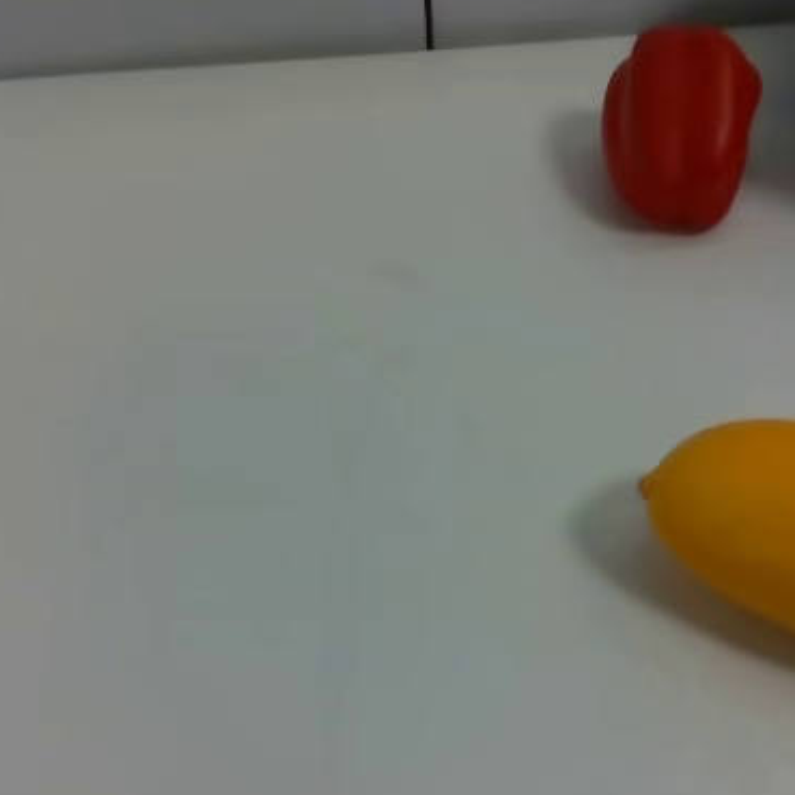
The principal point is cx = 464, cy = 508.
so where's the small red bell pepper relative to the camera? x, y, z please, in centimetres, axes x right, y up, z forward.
(9.0, 17.0, 53.6)
